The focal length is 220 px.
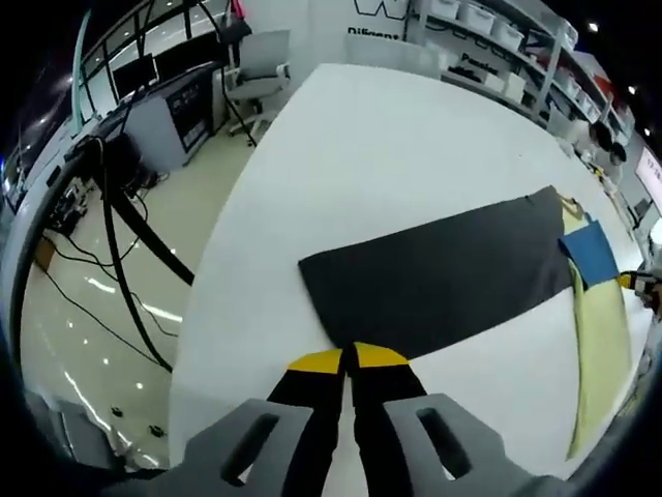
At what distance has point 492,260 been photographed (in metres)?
0.164

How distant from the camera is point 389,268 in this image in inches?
6.27

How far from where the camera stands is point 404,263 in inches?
6.36

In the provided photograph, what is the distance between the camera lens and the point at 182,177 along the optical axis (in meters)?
1.418

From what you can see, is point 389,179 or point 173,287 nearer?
point 389,179

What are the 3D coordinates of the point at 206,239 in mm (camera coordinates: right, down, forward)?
(-751, -49, 1117)

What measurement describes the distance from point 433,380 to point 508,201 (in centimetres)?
23.9

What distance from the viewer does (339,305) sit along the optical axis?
0.142 meters

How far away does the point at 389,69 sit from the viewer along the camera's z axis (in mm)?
636

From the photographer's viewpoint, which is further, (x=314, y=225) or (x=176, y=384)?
(x=314, y=225)

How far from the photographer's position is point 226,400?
0.340ft

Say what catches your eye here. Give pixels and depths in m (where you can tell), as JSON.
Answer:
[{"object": "blue sleeve", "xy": [591, 251]}, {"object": "dark grey sleeve", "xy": [445, 274], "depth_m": 0.156}, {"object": "office chair", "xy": [253, 67], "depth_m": 1.324}]

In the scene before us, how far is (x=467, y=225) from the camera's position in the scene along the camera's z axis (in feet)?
0.614

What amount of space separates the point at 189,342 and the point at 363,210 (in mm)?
179

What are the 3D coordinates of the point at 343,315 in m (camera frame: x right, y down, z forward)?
(0.005, 0.044, 0.138)

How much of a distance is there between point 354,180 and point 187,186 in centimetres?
166.9

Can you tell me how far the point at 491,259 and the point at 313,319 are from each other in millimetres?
164

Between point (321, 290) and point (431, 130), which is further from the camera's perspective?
point (431, 130)
